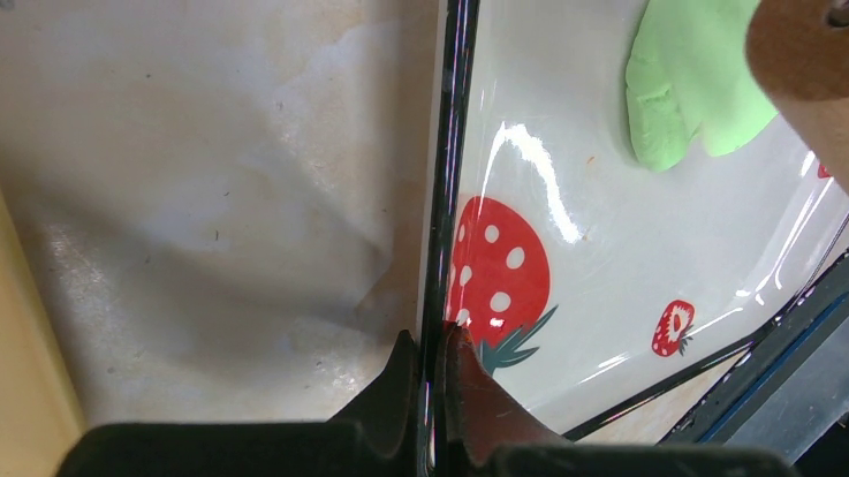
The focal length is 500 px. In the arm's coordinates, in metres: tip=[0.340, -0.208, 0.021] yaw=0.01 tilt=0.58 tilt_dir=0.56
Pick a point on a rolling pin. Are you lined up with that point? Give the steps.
Rolling pin: pixel (829, 46)
Going straight down, the gripper lands at: (424, 326)
Offset right in the picture ~ 0.042 m
Offset up in the picture ~ 0.086 m
Picture right, in the arm's axes = (cos(yaw), sin(yaw)) = (cos(0.01), sin(0.01)) = (1.000, 0.010)
Picture up, in the arm's axes = (-sin(yaw), cos(yaw)) = (-0.010, 1.000)
Move = offset right * picture right + offset up * picture up = 0.042 * (1.000, 0.010) + 0.086 * (-0.010, 1.000) = (0.041, 0.086) m
Goal = tip + move = (0.340, -0.208) + (0.041, 0.086) = (0.381, -0.122) m
Length of the move = sqrt(0.041**2 + 0.086**2) = 0.095 m
Lined up (within 0.02 m)? 0.095 >= 0.02, so no
